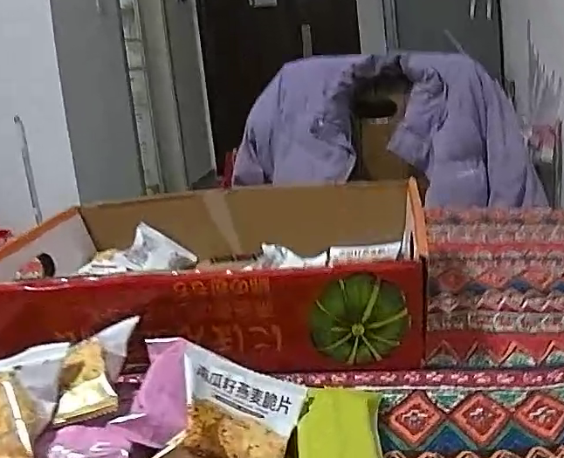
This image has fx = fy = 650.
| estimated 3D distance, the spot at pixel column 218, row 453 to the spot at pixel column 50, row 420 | 0.106 metres |
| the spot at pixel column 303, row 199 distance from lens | 0.588 metres |
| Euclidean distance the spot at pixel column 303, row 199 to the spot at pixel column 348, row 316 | 0.234 metres |
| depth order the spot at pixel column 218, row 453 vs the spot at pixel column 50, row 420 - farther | the spot at pixel column 50, row 420 |
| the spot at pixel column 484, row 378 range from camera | 0.359 metres |
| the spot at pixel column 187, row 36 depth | 4.640 metres |
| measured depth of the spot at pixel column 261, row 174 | 1.428 metres |
